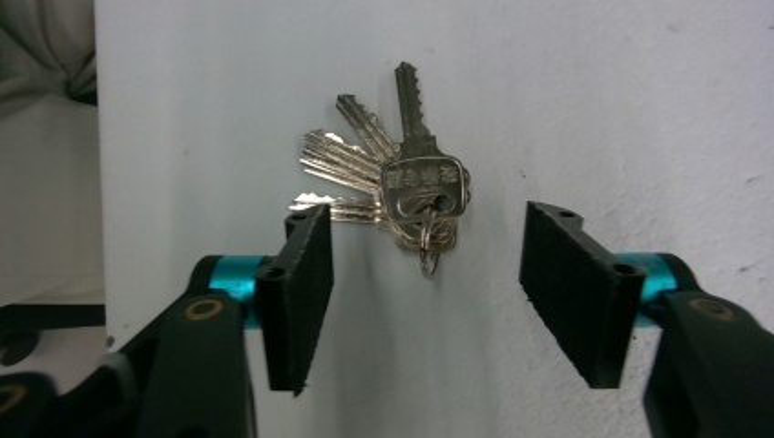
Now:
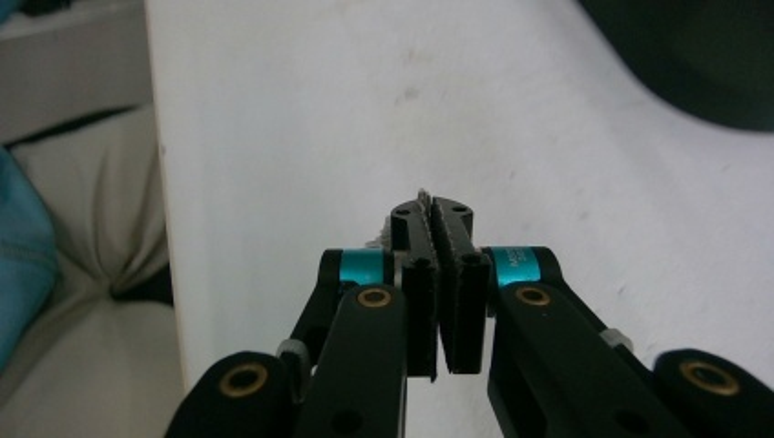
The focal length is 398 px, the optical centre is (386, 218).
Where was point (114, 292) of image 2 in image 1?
[70, 92]
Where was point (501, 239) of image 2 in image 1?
[626, 46]
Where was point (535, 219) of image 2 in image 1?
[691, 25]
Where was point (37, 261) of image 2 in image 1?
out of view
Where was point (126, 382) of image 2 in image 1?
[71, 189]
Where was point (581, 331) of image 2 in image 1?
on the gripper
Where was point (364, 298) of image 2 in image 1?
on the gripper
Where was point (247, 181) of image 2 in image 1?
out of view
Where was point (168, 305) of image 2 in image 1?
hidden
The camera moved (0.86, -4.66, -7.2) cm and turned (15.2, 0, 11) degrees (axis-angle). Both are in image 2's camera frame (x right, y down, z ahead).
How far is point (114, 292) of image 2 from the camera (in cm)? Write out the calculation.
In image 1: (70, 92)
Lens distortion: small
Corrected for the turn = (70, 92) rotated by (-15.2, 0, -11) degrees = (71, 261)
Parallax in x = 71 - 114 = -43 px
Pixels from centre = 71 - 386 = -315 px
Depth = (focal length * move right - pixels from centre * move ahead) / parallax = (398 * 0.86 - (-315) * (-7.2)) / (-43) = (342.28 - 2268) / (-43) = -1925.72 / (-43) = 44.8 cm
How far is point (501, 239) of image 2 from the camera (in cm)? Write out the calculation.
In image 1: (626, 46)
Lens distortion: small
Corrected for the turn = (626, 46) rotated by (-15.2, 0, -11) degrees = (581, 122)
Parallax in y = 122 - 239 = -117 px
Pixels from centre = 122 - 218 = -96 px
Depth = (focal length * move down - pixels from centre * move ahead) / parallax = (398 * (-4.66) - (-96) * (-7.2)) / (-117) = (-1854.68 - 691.2) / (-117) = -2545.88 / (-117) = 21.8 cm
